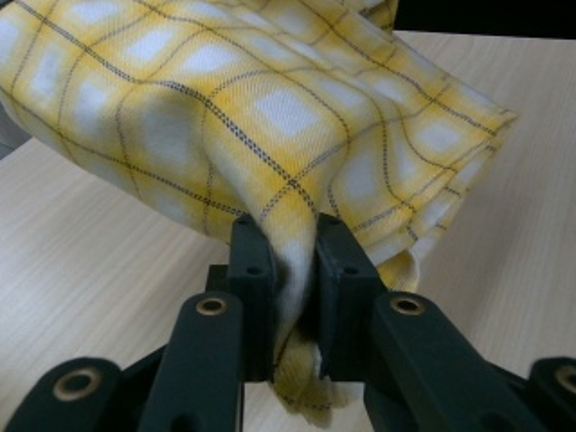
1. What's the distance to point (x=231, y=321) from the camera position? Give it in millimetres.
64 millimetres
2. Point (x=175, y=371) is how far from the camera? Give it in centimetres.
5.2 centimetres
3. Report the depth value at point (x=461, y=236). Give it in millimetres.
235 millimetres
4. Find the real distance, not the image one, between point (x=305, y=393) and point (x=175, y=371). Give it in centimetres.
4.7 centimetres
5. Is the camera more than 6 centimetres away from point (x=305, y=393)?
Yes
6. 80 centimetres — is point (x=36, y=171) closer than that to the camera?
Yes
